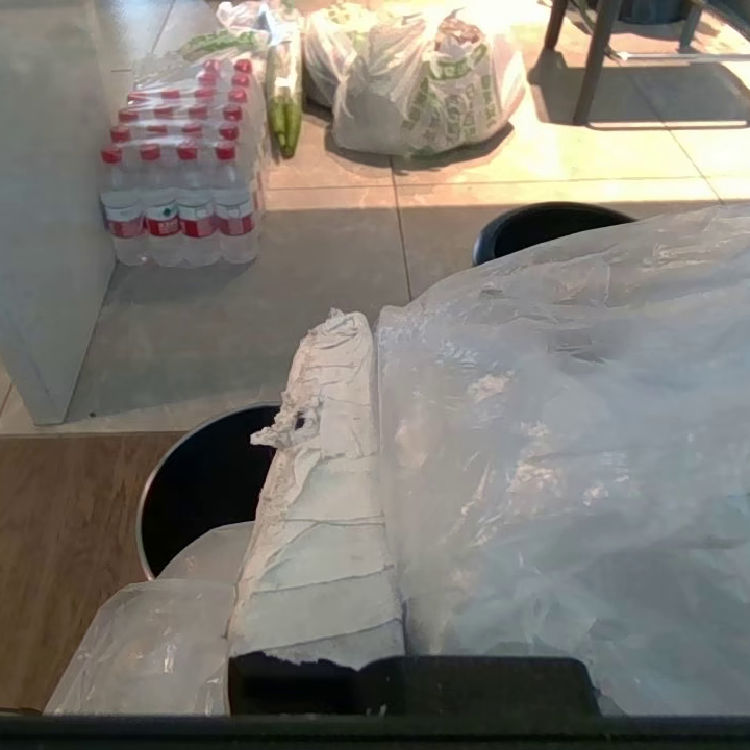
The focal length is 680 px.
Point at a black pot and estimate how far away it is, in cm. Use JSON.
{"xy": [202, 485], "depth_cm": 58.6}
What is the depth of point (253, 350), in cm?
104.3
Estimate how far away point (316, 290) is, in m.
1.137
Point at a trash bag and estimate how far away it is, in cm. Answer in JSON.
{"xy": [416, 74], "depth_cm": 128.9}
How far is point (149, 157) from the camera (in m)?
1.073
